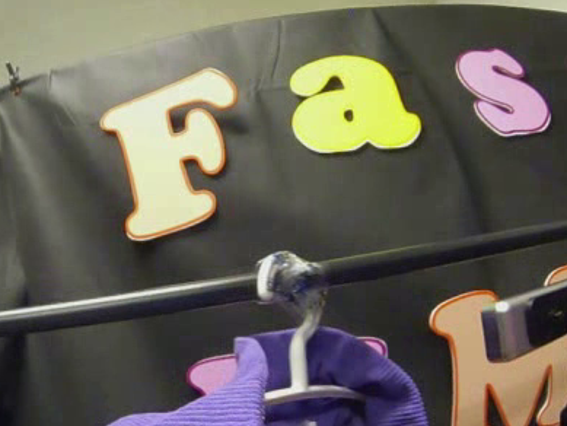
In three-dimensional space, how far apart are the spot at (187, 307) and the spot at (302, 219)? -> approximately 51.2 cm
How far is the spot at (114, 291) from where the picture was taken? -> approximately 73.9 cm
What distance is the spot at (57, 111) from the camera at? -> approximately 90.5 cm
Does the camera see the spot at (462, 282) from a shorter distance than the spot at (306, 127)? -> yes
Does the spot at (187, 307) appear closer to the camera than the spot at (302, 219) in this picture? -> yes
